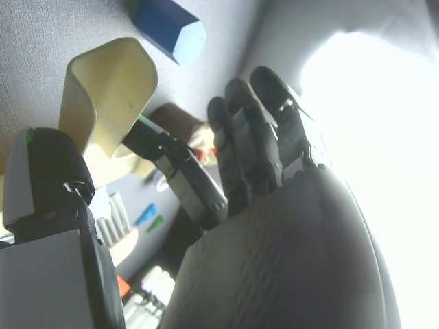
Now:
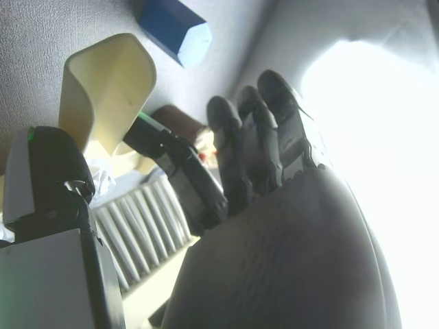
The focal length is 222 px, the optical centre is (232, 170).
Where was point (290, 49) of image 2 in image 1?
[288, 43]
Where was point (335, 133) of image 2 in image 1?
[336, 126]
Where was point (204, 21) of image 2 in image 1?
[198, 19]
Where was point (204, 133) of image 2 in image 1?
[202, 130]
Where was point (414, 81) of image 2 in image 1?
[413, 70]
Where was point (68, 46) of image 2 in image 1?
[67, 50]
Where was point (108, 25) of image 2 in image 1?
[105, 27]
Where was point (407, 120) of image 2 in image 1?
[408, 110]
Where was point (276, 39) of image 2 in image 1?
[273, 34]
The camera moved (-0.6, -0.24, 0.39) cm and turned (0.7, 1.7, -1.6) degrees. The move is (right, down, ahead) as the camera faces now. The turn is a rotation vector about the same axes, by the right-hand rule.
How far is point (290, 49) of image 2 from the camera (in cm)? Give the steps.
Same point in image 1: (288, 43)
Lens distortion: small
Corrected for the turn = (288, 43) rotated by (-0.7, -1.7, 1.6) degrees = (284, 49)
Parallax in x = 284 − 290 = -6 px, too small to triangulate
Estimated depth ≈ 26.0 cm
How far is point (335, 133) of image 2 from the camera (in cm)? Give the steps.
Same point in image 1: (336, 126)
Lens distortion: small
Corrected for the turn = (336, 126) rotated by (-0.7, -1.7, 1.6) degrees = (329, 132)
Parallax in x = 329 − 335 = -6 px, too small to triangulate
Estimated depth ≈ 27.8 cm
